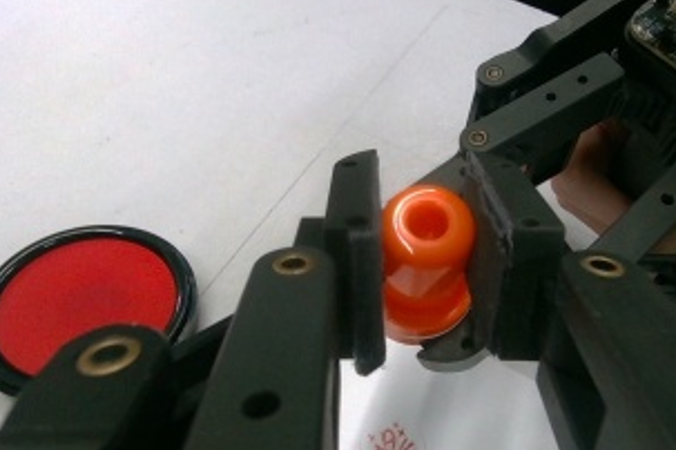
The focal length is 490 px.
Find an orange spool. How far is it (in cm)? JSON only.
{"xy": [429, 232], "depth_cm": 10.3}
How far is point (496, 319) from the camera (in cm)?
8.9
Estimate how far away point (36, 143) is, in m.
0.215
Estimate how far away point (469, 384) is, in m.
0.190
